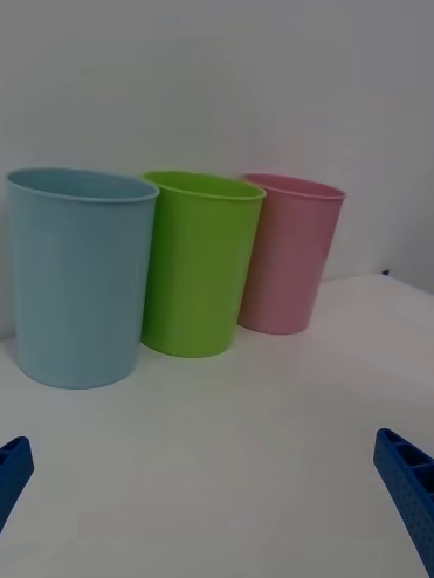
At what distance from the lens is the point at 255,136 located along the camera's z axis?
2.414 ft

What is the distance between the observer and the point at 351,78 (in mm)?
807

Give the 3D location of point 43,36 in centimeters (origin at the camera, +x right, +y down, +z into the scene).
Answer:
(-18.9, -27.4, 51.0)

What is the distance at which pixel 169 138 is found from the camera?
0.647m

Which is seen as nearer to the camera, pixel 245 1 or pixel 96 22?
pixel 96 22

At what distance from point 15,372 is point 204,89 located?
450mm

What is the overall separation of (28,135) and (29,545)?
1.415 ft

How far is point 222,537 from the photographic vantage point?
0.366 m

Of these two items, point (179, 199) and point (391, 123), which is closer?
point (179, 199)

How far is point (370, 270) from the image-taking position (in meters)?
1.109

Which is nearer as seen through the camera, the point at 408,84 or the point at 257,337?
the point at 257,337

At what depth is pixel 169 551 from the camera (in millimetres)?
347

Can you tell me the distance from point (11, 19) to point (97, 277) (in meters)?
0.283

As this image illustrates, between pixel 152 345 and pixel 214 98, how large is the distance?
0.359m

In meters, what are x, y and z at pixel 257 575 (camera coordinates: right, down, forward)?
(0.032, 0.219, 0.338)

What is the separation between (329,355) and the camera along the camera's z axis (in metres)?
0.695

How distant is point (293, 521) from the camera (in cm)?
39.2

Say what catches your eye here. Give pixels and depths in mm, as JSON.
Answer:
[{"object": "white table", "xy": [220, 467], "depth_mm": 444}, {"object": "pale wall", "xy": [209, 46], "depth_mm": 630}, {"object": "green bin", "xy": [200, 262], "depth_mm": 576}, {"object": "pink bin", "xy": [289, 252], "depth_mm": 678}, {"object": "light blue bin", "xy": [78, 277], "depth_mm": 472}]
